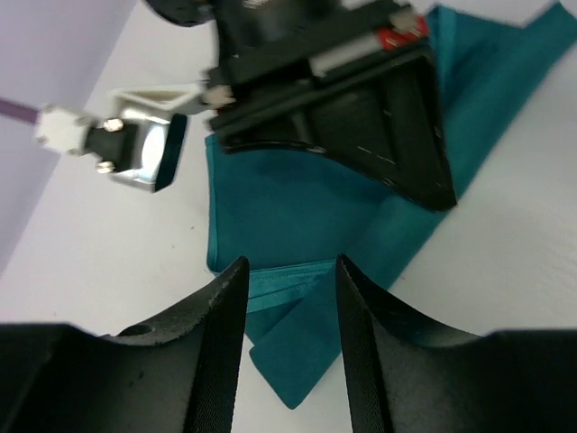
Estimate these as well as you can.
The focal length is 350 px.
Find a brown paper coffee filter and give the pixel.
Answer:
The camera can't see the brown paper coffee filter from here.
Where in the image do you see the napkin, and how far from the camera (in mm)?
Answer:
(297, 353), 213mm
